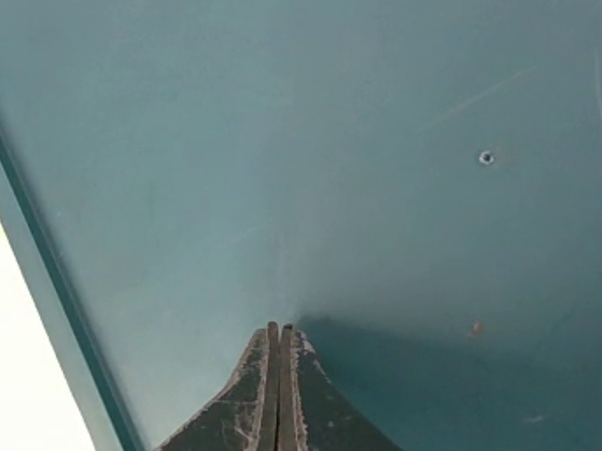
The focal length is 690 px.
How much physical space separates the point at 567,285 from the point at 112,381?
0.358 ft

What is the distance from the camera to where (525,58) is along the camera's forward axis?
14.5 centimetres

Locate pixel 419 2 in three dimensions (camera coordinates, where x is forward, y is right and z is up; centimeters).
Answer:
(15.6, 2.6, 5.0)

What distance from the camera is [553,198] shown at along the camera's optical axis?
5.47 inches

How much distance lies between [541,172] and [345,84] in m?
0.048

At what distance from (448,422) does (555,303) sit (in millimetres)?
32

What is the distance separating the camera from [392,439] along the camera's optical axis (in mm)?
143

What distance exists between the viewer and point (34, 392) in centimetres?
36.5

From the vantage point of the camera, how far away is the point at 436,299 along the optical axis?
0.144 meters

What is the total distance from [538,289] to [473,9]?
62 mm

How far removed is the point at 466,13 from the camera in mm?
151

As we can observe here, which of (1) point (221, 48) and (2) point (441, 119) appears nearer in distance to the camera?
(2) point (441, 119)

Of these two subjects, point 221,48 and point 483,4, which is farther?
point 221,48

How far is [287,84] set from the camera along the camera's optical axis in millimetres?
164

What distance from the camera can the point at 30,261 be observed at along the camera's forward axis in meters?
0.179

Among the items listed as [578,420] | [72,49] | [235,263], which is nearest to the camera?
[578,420]

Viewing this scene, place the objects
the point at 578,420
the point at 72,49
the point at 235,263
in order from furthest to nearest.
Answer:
the point at 72,49, the point at 235,263, the point at 578,420

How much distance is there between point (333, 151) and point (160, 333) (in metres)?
0.061

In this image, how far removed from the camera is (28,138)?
19.1cm

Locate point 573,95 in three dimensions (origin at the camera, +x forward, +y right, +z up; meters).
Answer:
(0.141, 0.055, 0.026)

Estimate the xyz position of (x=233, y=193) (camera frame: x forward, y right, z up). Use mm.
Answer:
(165, -16, 8)

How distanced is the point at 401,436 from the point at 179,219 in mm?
74

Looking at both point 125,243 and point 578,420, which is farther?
point 125,243
